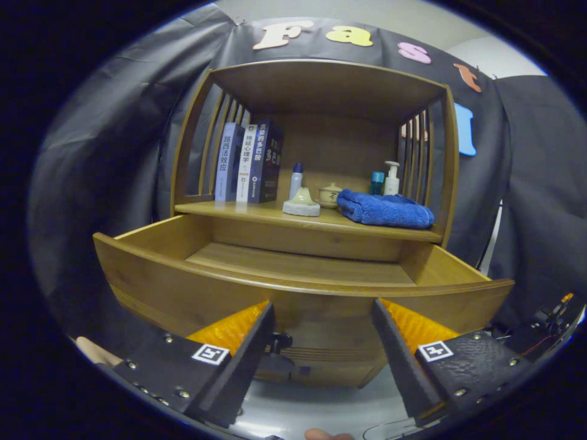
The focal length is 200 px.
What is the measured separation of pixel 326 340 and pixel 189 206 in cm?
36.7

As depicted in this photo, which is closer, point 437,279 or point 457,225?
point 437,279

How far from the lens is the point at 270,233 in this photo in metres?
0.464

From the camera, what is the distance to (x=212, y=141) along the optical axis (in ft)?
1.571

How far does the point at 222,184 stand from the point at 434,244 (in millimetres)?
520

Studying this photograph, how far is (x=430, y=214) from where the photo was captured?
0.334m

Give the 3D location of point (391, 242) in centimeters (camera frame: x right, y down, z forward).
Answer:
(23.0, 6.1, 42.9)

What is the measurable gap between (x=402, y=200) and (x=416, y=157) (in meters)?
0.161

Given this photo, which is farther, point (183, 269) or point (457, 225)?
point (457, 225)

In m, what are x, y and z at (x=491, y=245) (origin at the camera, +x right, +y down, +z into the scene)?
(1.086, 0.154, 0.689)

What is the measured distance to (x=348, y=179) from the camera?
25.42 inches

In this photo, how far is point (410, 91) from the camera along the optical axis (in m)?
0.333

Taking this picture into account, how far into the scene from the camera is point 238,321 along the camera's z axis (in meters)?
0.106

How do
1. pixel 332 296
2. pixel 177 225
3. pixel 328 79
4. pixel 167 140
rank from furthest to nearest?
pixel 167 140 → pixel 328 79 → pixel 177 225 → pixel 332 296

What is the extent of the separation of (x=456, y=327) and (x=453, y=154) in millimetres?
336

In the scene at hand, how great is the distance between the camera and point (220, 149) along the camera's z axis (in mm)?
491

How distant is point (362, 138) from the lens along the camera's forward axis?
0.611 meters

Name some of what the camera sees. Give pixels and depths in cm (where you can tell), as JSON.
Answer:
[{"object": "folded blue towel", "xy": [384, 209], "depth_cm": 32.7}, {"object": "dark knob", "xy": [277, 343]}, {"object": "countertop", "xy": [271, 214]}, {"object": "pump bottle", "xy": [392, 178], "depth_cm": 52.8}, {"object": "small lidded cup", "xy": [330, 194], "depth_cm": 53.6}, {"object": "small spray bottle", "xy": [296, 180], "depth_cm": 56.3}]
